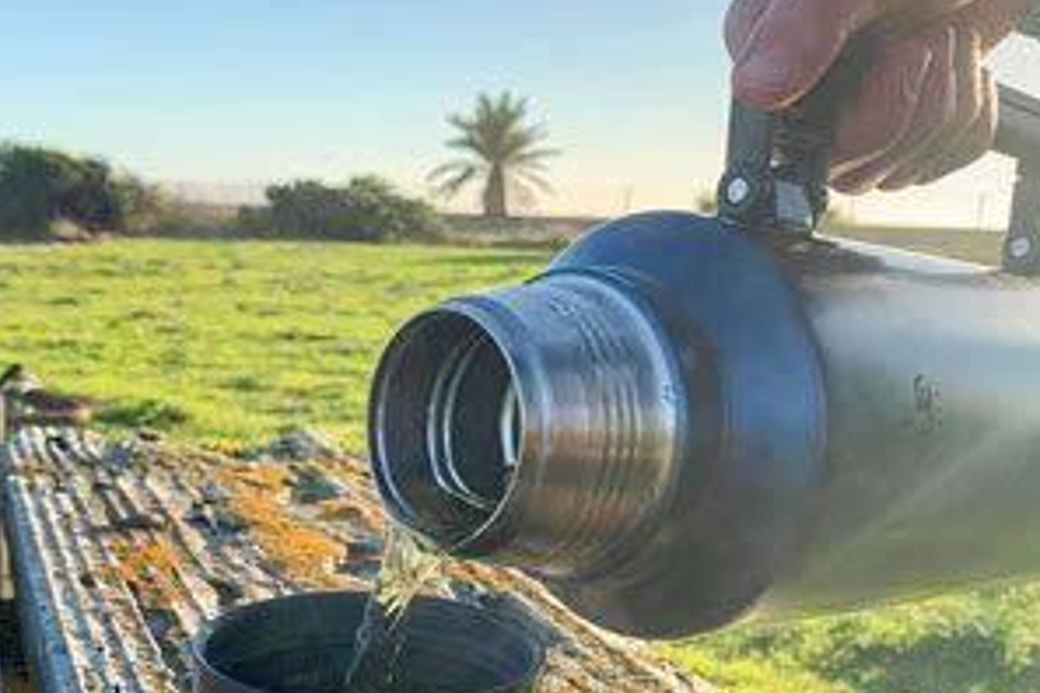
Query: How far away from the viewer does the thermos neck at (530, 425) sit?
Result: 0.520 m
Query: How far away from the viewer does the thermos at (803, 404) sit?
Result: 0.550 m
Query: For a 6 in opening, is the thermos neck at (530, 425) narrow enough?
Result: Yes
